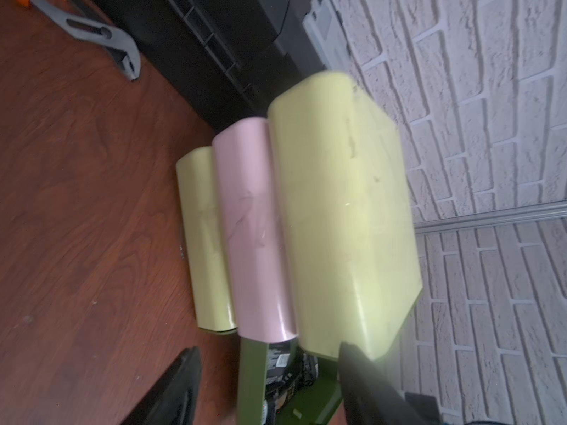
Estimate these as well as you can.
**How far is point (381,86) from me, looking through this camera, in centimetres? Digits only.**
53.9

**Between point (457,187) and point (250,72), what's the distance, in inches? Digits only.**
27.2

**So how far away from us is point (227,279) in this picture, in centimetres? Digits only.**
25.0

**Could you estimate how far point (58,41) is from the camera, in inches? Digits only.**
9.3

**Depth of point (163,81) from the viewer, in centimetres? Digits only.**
32.1

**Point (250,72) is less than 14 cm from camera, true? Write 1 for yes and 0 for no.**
0

